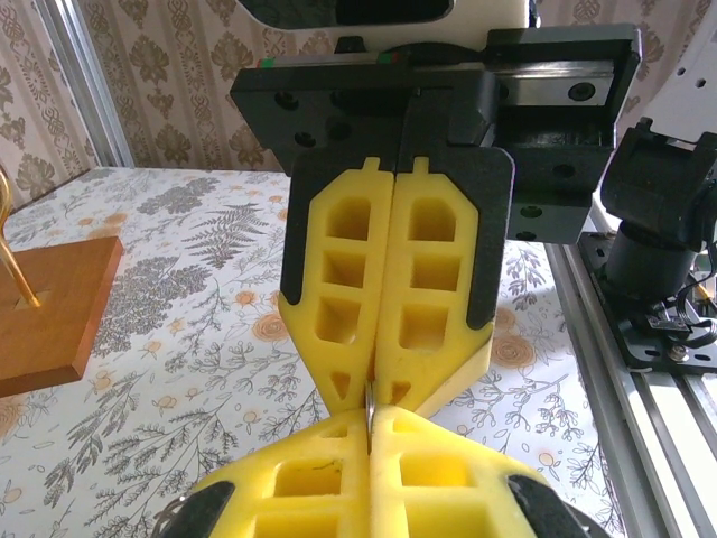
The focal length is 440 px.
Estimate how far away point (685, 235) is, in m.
0.32
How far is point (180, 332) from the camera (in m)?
0.39
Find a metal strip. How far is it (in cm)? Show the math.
Pixel: (75, 58)
Opposite edges: (69, 89), (104, 75)
Apparent span = sqrt((104 - 69)^2 + (89 - 75)^2) = 38 px
Actual span ≈ 5.7 cm
Distance from the camera = focal length * actual span / apparent span = 440 * 5.7 / 38 = 66.0 cm
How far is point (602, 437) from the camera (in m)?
0.29
